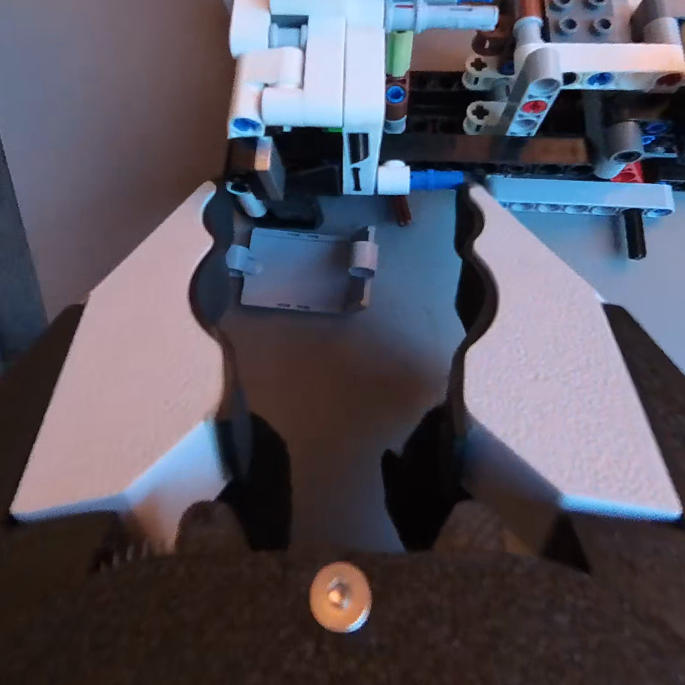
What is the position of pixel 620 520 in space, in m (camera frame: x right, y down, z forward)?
(0.032, 0.019, 0.065)

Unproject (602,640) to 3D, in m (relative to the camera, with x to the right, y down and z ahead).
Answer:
(0.023, 0.025, 0.053)

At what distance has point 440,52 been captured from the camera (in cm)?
16.2

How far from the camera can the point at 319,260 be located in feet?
0.509

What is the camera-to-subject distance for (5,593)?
0.198 feet

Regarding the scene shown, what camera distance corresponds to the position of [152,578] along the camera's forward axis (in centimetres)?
5.7

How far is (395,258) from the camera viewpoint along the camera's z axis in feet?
0.512

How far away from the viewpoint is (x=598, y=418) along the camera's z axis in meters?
0.074

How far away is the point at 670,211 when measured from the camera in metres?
0.143

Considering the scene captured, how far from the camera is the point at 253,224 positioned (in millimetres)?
157

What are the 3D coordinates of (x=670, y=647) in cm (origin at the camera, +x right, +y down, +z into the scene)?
(2.9, 2.6, 5.2)

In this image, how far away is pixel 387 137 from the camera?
0.441 ft
